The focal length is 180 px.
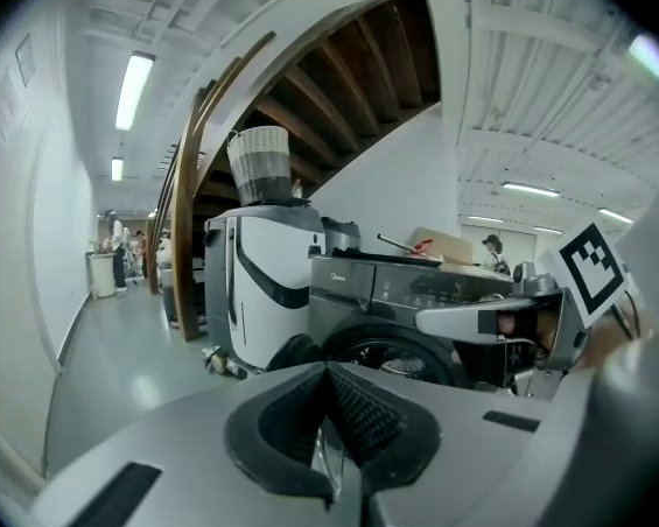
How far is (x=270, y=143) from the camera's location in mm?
844

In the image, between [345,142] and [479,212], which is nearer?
[345,142]

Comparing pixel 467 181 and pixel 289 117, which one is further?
pixel 467 181

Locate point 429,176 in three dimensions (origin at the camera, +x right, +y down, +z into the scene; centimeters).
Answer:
(100.8, -88.6, 157.3)

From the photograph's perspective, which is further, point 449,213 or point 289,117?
point 449,213

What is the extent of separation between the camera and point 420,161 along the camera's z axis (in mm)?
1576

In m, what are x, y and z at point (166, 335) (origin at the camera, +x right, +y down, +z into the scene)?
(-1.583, 0.672, 1.241)

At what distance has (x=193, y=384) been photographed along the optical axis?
2.692ft

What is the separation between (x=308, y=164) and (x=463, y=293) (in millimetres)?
1856

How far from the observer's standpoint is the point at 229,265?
820mm

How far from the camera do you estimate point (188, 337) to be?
124.4 cm

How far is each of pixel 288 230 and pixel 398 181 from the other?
1439mm

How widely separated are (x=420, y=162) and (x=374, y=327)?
1.840 meters

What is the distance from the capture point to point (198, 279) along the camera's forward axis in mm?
1502

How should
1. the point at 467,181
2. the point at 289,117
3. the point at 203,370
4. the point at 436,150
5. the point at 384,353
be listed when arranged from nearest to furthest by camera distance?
the point at 384,353
the point at 203,370
the point at 289,117
the point at 436,150
the point at 467,181

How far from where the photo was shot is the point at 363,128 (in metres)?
1.545

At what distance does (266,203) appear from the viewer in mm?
876

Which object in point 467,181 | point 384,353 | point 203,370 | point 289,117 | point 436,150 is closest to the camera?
point 384,353

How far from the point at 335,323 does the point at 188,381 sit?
1.174 metres

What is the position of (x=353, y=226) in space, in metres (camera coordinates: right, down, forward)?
(0.220, -0.331, 1.569)

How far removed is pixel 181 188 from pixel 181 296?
2.966 ft

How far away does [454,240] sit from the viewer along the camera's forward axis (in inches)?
57.63

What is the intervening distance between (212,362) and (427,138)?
9.011ft
